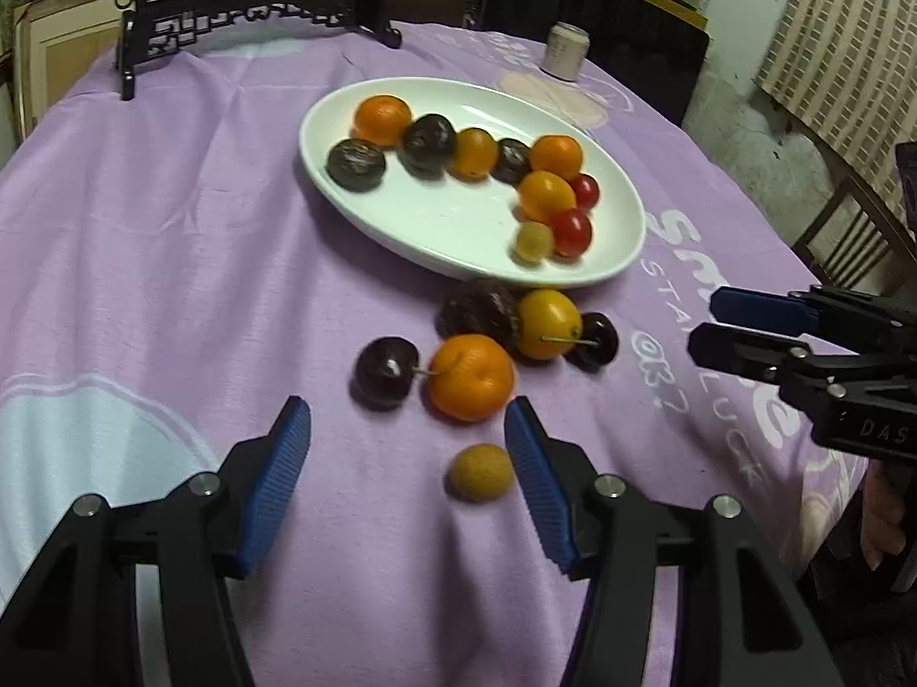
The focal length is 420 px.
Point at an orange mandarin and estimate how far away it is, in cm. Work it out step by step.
Position in the image: (470, 377)
Opposite edges: (470, 334), (470, 424)
Span in the image = 424 − 334 = 90 px
Actual span ≈ 3.8 cm
Distance from the camera = focal length × actual span / span in the image = 420 × 3.8 / 90 = 17.7 cm
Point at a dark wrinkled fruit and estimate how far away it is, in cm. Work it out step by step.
Position in the image: (479, 310)
Opposite edges: (443, 303), (518, 320)
Span in the image = √((518 − 443)² + (320 − 303)²) = 77 px
Actual span ≈ 3.7 cm
Distance from the camera = focal length × actual span / span in the image = 420 × 3.7 / 77 = 20.2 cm
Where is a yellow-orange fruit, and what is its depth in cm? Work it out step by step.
Position in the image: (550, 323)
Opposite edges: (549, 290), (549, 361)
Span in the image = 361 − 290 = 71 px
Actual span ≈ 3.5 cm
Distance from the camera = focal length × actual span / span in the image = 420 × 3.5 / 71 = 20.7 cm
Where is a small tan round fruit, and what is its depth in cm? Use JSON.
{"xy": [479, 472], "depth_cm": 15.0}
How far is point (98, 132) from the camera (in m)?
0.297
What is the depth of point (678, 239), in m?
0.325
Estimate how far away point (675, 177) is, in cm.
40.8
